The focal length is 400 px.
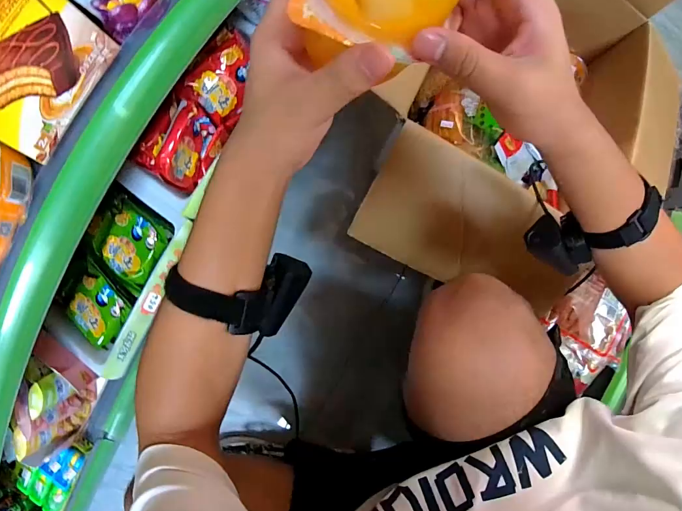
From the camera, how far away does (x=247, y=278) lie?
0.28 m

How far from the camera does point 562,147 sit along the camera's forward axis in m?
0.22

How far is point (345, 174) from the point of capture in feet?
2.32

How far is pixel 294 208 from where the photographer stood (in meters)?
0.70

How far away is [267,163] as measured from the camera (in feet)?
0.77

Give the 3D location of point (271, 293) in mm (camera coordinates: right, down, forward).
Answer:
(-55, 31, 318)

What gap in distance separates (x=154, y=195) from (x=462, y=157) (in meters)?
0.37

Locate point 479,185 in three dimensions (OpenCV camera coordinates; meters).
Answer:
(0.163, -0.080, 0.449)

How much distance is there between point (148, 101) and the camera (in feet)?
0.85

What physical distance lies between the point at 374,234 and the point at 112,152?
318 mm

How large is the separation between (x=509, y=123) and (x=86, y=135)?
0.28 metres

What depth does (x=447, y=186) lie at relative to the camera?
0.46 metres

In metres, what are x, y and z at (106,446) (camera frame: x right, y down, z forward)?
(-0.383, 0.332, 0.531)

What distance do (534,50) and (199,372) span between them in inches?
11.81

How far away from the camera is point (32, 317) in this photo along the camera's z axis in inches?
9.82

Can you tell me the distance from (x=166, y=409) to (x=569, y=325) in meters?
0.65

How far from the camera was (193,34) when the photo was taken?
0.26 m
